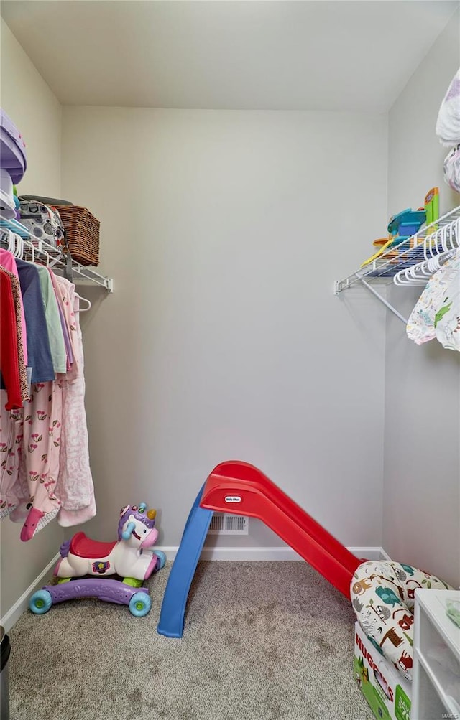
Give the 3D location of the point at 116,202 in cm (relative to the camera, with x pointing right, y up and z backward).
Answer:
(-66, 91, -213)

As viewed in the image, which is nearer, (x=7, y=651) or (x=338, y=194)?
(x=7, y=651)

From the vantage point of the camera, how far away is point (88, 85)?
1969mm

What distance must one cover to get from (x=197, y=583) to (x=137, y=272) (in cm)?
176

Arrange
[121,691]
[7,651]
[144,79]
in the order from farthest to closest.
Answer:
[144,79] > [121,691] > [7,651]

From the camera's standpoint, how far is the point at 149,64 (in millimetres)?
1819

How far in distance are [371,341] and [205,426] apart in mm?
1113

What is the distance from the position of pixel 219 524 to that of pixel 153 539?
1.49ft

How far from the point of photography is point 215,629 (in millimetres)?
1649

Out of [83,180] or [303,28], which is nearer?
[303,28]

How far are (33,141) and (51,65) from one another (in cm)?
39

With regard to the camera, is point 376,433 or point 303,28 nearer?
point 303,28

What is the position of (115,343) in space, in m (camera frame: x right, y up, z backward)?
(-0.68, 0.10, -2.17)

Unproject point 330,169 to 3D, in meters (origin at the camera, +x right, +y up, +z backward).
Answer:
(0.59, 1.12, -2.15)

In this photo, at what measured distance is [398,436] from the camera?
2.01 metres

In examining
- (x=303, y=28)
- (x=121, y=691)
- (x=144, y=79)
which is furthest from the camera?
(x=144, y=79)

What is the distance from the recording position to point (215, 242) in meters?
2.15

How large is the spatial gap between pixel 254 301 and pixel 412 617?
1606 millimetres

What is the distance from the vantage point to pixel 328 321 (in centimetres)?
218

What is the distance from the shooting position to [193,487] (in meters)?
2.21

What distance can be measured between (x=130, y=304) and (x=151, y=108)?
1.14 m

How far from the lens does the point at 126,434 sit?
2.19 metres

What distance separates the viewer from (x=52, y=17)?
5.20 ft
